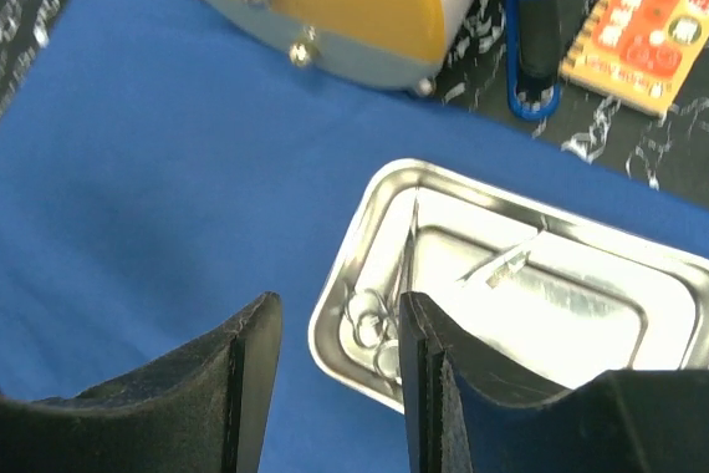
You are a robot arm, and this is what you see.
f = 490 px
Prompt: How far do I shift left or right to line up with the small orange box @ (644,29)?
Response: Right 21.5 cm.

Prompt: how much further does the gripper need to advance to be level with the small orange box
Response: 25.8 cm.

